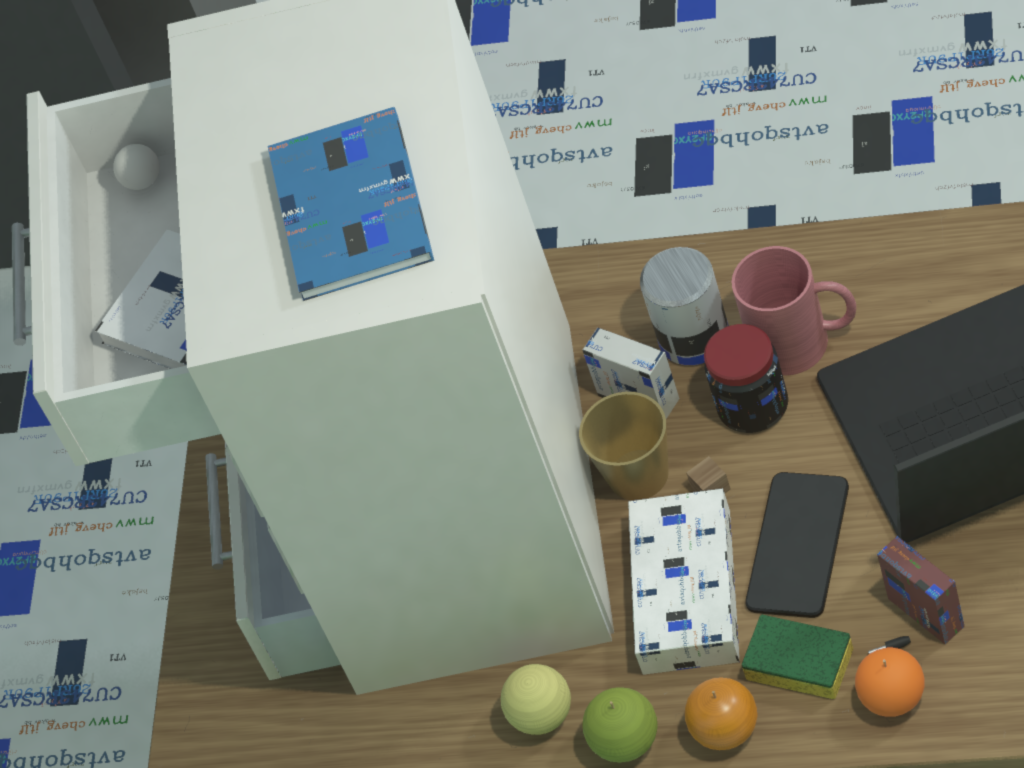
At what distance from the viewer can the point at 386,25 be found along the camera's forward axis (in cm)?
295.3

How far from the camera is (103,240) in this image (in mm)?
3059

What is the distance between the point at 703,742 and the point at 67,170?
2.596 feet

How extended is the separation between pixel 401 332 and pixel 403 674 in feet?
1.77

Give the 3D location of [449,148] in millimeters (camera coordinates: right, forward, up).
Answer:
(-54, 2853, 204)

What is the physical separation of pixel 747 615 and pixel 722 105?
1337mm

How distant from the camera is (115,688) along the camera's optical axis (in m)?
4.05

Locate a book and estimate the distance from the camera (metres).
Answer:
(349, 204), 2.824 metres

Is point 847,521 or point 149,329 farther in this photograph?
point 847,521

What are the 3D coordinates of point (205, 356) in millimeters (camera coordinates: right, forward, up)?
(-258, 2780, 23)

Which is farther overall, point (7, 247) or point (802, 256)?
point (7, 247)

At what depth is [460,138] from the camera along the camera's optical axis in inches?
112.48

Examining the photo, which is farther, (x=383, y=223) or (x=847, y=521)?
(x=847, y=521)

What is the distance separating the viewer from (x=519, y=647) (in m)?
3.18

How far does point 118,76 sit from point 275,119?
130.4 centimetres

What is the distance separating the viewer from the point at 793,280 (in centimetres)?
331.6

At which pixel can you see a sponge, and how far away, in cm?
[797,656], 310.1 cm

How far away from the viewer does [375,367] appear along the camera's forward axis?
2.80m

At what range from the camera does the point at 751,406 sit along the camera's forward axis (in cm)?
325.0
